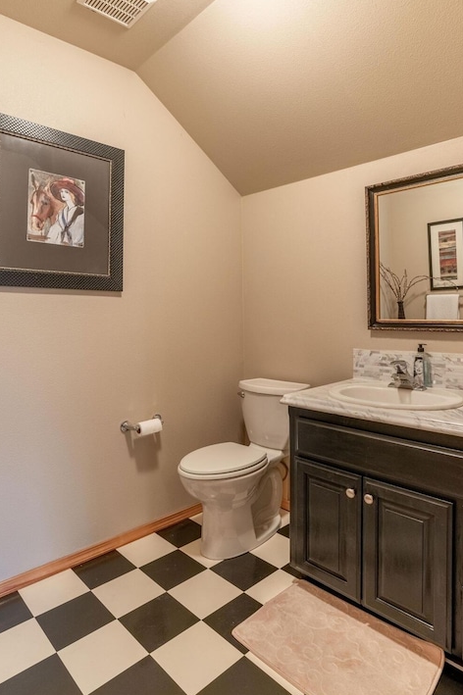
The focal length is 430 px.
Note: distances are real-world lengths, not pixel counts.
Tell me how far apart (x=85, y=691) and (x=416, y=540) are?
3.70 ft

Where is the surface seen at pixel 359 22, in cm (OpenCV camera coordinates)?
(49, -124, 152)

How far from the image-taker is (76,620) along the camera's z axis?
1741 mm

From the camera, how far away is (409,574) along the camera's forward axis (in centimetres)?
153

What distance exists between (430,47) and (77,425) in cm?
214

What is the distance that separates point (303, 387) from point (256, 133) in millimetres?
1385

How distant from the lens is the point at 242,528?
84.7 inches

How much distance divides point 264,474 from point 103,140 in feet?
6.06

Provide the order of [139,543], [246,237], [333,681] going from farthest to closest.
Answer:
[246,237]
[139,543]
[333,681]

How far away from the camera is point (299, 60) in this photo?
1.73 m

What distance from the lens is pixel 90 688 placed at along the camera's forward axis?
1437 mm

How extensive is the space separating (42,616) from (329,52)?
2495mm

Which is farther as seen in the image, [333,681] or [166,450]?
[166,450]

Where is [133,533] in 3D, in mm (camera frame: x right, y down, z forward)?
(-492, 926, 2300)

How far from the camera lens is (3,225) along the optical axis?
68.9 inches

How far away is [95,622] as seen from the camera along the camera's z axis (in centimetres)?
172

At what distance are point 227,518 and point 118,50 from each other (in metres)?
2.26

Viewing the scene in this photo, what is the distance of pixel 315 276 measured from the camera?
7.69 ft

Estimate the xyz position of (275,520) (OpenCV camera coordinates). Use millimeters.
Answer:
(235, 907, 2415)

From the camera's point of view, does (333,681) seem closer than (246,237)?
Yes

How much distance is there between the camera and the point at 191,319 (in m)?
2.48

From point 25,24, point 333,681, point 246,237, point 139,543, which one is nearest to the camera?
point 333,681

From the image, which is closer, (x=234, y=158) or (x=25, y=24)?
(x=25, y=24)
